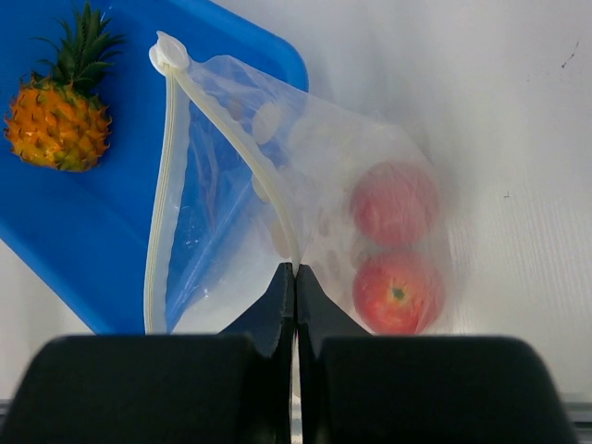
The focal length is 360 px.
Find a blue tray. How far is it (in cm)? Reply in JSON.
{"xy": [79, 227], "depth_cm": 42.8}
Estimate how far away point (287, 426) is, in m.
0.07
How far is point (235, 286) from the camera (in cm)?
42.5
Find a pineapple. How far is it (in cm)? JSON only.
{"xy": [58, 124], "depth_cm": 39.1}
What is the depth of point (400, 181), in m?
0.36
